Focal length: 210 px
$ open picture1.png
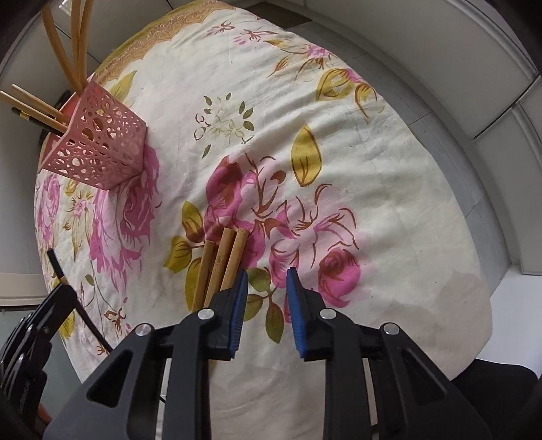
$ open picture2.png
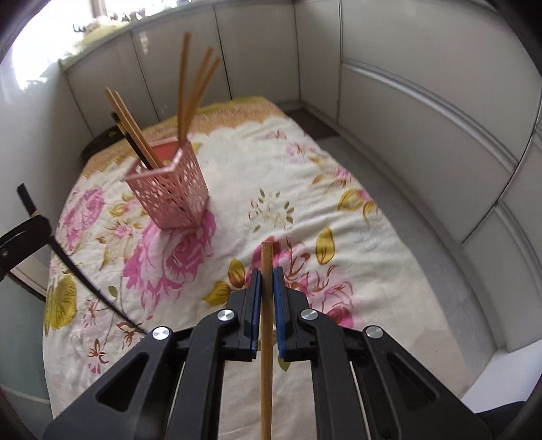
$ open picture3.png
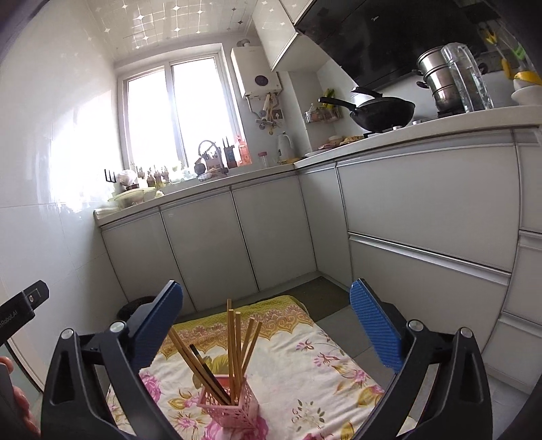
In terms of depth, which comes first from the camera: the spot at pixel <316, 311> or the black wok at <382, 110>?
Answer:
The black wok at <382, 110>, it seems.
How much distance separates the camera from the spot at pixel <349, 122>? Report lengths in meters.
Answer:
I'd estimate 1.318m.
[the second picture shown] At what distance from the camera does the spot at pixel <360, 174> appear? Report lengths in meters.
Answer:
Looks like 0.771m.
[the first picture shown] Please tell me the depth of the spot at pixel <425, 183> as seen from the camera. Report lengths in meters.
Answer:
It's 0.126m away.
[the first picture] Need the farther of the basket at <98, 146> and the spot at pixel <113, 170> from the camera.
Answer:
The more distant is the spot at pixel <113, 170>.
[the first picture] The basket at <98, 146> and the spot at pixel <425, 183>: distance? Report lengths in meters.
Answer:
It comes to 0.268m.
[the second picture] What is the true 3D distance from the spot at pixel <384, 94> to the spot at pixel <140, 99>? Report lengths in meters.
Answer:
Around 1.085m, point to point.
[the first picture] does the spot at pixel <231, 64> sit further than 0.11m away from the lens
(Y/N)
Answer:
Y
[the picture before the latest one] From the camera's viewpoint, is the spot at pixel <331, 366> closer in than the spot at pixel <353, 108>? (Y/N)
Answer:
Y
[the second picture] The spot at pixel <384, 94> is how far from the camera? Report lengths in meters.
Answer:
The camera is 0.523m from the spot at pixel <384, 94>.
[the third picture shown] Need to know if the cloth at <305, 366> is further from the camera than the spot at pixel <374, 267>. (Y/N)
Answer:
N
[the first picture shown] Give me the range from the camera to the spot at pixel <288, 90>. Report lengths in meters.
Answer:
That's 0.162m.
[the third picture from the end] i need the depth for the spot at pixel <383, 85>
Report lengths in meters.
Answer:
I'd estimate 0.457m.
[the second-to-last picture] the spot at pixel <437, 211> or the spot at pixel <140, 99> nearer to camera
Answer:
That's the spot at pixel <437, 211>.
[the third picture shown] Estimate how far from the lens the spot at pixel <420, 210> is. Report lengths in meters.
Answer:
Maybe 0.496m.
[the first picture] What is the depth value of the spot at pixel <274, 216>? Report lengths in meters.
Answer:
About 0.151m.
